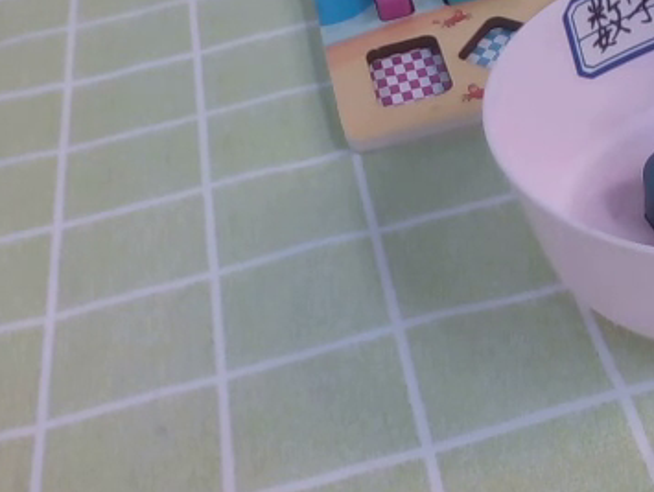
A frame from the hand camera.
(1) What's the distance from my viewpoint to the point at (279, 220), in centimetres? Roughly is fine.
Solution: 38 centimetres
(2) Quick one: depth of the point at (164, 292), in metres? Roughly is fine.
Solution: 0.37 metres
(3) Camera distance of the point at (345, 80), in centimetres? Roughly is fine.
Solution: 42 centimetres
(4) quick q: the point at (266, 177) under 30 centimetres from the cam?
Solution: no
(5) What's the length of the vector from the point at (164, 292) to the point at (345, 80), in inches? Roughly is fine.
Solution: 4 inches
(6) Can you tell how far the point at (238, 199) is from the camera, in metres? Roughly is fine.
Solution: 0.40 metres
